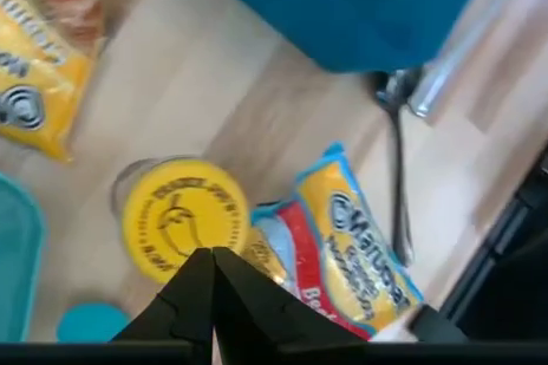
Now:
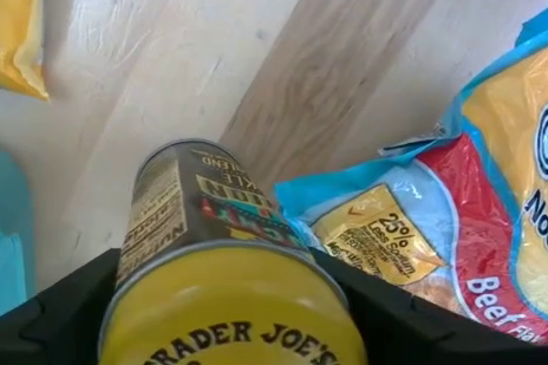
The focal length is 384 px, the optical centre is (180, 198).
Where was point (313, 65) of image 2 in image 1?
[224, 163]
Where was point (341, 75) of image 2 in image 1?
[240, 171]
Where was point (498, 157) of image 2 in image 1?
[313, 215]
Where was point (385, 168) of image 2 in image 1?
[259, 218]
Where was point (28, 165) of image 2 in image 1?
[40, 204]
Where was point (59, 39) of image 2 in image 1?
[76, 129]
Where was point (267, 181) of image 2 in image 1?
hidden
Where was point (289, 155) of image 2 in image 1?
hidden
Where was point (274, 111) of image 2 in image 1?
hidden
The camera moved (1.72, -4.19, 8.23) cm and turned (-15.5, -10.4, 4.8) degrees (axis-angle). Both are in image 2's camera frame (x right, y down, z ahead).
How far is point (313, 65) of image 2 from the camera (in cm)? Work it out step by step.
Match in image 1: (224, 163)
Lens distortion: small
Without the rotation = (224, 163) rotated by (15.5, 10.4, -4.8) degrees = (295, 42)
Parallax in y = 42 - 65 = -23 px
Pixels from centre = 42 - 198 = -156 px
Depth = (focal length * move down - pixels from centre * move ahead) / parallax = (384 * (-4.19) - (-156) * 8.23) / (-23) = (-1608.96 - (-1283.88)) / (-23) = -325.08 / (-23) = 14.1 cm
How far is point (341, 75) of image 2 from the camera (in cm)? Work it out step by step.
Match in image 1: (240, 171)
Lens distortion: small
Without the rotation = (240, 171) rotated by (15.5, 10.4, -4.8) degrees = (313, 49)
Parallax in x = 313 - 341 = -28 px
Pixels from centre = 313 - 180 = 133 px
Depth = (focal length * move right - pixels from centre * move ahead) / parallax = (384 * 1.72 - 133 * 8.23) / (-28) = (660.48 - 1094.59) / (-28) = -434.11 / (-28) = 15.5 cm
